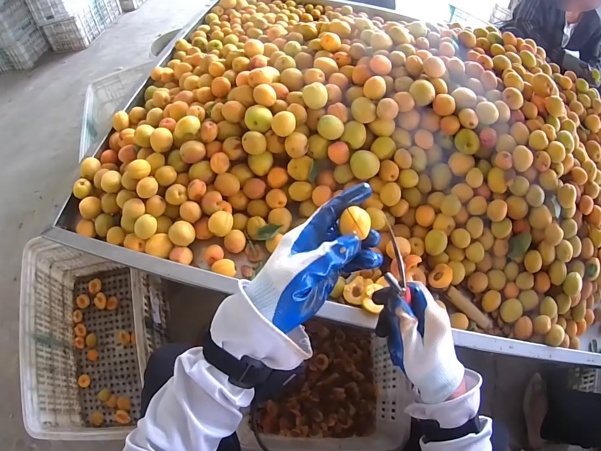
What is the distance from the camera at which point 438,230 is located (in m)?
0.54

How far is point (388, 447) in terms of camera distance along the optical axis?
543mm

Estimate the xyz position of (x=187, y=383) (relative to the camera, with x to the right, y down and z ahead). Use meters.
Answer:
(-0.115, 0.165, 0.313)

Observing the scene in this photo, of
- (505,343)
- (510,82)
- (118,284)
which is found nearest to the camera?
(505,343)

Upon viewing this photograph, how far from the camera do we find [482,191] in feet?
1.82

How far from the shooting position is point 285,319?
31.5 cm

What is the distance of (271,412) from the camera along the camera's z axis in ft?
2.27

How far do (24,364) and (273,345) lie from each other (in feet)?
2.23

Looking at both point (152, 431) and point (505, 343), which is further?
point (505, 343)

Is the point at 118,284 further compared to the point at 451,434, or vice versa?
the point at 118,284

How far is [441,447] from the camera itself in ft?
0.98

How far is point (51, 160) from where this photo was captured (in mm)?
1130

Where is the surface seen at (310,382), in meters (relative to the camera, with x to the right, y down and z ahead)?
(0.030, 0.367, 0.740)

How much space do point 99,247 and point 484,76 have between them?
78.4 cm

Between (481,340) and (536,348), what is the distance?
127 mm

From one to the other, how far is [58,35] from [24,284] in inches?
69.21

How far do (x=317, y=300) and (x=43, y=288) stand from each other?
801mm

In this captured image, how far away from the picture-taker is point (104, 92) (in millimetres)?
1043

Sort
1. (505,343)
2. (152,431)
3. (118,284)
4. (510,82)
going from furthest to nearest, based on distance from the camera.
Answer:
(118,284), (510,82), (505,343), (152,431)

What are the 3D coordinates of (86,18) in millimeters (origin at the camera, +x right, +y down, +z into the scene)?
(-1208, -1267, 1431)

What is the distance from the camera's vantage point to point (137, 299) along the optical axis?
66.1cm

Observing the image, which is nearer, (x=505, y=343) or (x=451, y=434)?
(x=451, y=434)

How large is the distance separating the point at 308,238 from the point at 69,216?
51.9 cm
